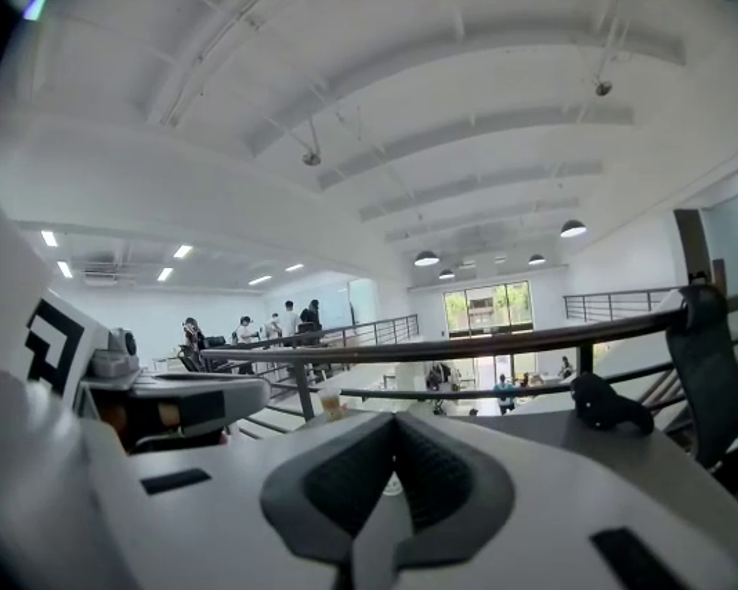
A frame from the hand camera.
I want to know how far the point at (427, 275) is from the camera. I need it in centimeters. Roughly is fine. 700 centimeters
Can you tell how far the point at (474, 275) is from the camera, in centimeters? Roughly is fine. 619 centimeters
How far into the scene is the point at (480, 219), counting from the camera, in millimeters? 5154 millimeters
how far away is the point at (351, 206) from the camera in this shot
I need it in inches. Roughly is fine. 193 inches
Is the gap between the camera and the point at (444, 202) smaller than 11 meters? Yes
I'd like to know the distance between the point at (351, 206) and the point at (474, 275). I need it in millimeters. 4277 millimeters
